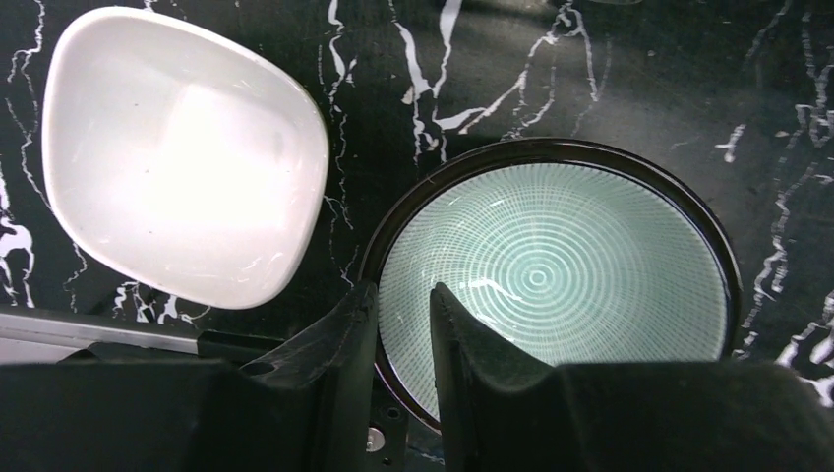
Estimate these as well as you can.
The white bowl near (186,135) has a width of 4.1 inches.
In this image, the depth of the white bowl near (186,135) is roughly 7.5 inches.
